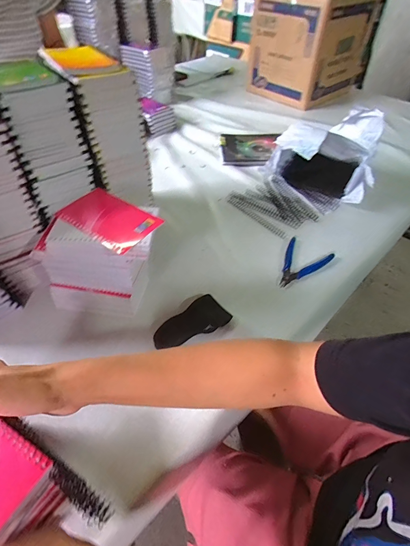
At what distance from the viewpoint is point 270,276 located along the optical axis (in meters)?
0.538

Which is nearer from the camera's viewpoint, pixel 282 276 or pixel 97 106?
pixel 97 106

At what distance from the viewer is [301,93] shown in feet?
3.229

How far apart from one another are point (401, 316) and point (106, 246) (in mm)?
1482

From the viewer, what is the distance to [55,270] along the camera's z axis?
1.451 feet

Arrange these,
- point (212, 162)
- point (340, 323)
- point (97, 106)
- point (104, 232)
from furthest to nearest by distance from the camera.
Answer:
1. point (340, 323)
2. point (212, 162)
3. point (97, 106)
4. point (104, 232)

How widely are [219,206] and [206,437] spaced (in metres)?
0.465

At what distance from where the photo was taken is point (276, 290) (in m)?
0.517

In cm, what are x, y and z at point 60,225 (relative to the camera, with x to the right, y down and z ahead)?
(-18.6, -6.1, 39.5)

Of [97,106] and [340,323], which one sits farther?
[340,323]

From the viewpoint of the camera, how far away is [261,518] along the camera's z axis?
407mm

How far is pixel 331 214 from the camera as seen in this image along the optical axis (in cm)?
64.1

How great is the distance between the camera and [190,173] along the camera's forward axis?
2.550 ft

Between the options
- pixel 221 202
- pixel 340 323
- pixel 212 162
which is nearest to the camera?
pixel 221 202

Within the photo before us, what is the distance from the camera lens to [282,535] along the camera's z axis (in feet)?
1.284

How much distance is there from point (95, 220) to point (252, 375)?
28.1 cm

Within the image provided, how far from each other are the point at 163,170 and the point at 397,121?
74.9 cm

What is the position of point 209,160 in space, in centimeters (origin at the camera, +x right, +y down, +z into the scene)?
(1.1, -29.6, 80.7)

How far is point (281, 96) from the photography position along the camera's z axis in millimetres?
1032

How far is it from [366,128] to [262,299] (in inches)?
15.06

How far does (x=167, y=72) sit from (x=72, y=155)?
2.379 feet

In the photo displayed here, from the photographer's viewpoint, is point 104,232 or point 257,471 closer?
point 104,232

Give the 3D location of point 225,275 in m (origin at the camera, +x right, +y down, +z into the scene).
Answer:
(0.035, 0.004, 0.540)
